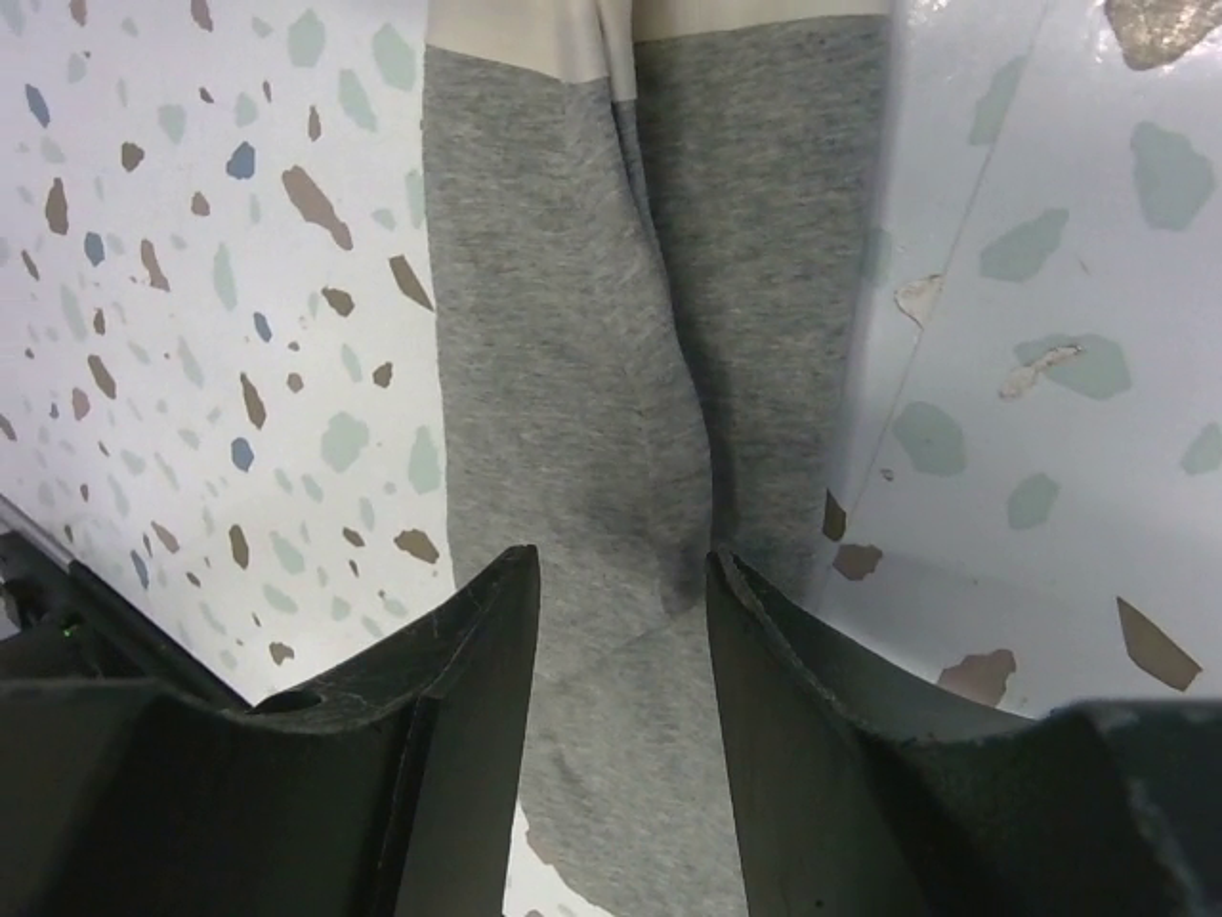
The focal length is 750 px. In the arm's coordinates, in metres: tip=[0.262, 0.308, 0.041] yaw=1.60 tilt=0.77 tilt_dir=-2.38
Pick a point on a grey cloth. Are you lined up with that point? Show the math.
Grey cloth: pixel (646, 253)
Spot straight below the gripper: (660, 533)
Gap right in the image ≈ -0.002 m
Gap up in the image ≈ 0.058 m
Image right, in the arm's axes = (cos(yaw), sin(yaw)) = (cos(1.60), sin(1.60)) = (-0.029, 1.000)
Image up, in the arm's axes = (-sin(yaw), cos(yaw)) = (-1.000, -0.029)
Move = gap right × image right + gap up × image up = -0.002 × (-0.029, 1.000) + 0.058 × (-1.000, -0.029) = (-0.058, -0.004) m
Goal = tip + move = (0.262, 0.308) + (-0.058, -0.004) = (0.204, 0.304) m
Distance to move = √((-0.058)² + (-0.004)²) = 0.058 m
Lined up (within 0.02 m)? 0.058 ≥ 0.02, so no
